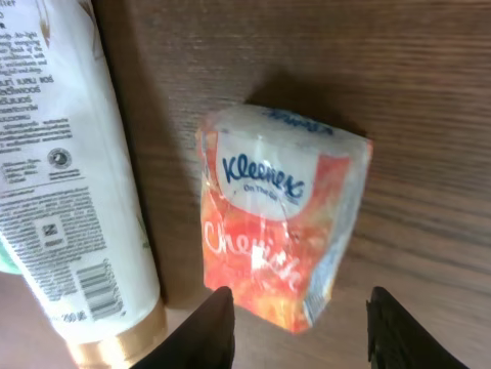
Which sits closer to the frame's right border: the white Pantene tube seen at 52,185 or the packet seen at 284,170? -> the packet
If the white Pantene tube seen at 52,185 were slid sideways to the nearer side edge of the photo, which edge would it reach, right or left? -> left
